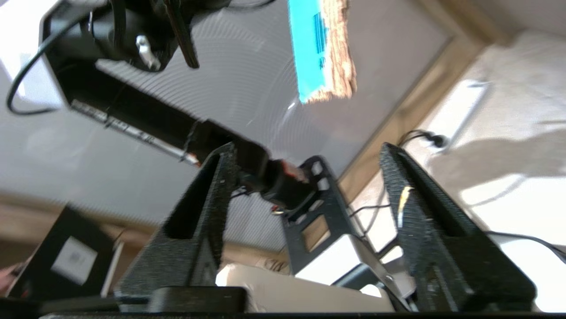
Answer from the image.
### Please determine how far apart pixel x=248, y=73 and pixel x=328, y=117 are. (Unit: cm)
About 30.5 cm

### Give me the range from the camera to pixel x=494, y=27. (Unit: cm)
About 78.3 cm

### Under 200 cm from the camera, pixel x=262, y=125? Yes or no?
Yes

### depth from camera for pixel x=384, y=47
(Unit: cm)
About 85.9 cm

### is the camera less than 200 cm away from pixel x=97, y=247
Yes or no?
Yes

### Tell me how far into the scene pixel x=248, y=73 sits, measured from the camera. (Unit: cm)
About 83.2 cm

